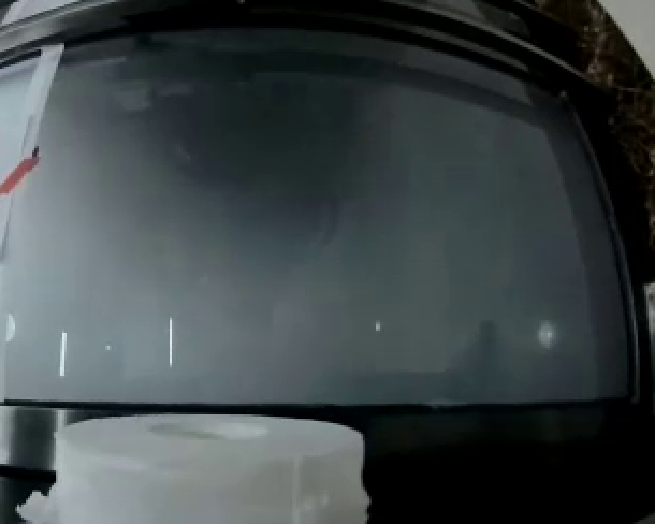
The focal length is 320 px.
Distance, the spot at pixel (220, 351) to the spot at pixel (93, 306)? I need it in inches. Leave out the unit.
7
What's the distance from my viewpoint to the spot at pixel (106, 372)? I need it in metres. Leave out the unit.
0.32
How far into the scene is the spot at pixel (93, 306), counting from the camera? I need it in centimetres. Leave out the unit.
35
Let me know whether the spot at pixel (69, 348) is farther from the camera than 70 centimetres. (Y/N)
N
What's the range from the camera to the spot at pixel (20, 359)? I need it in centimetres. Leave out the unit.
29
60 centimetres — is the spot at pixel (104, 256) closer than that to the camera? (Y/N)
Y
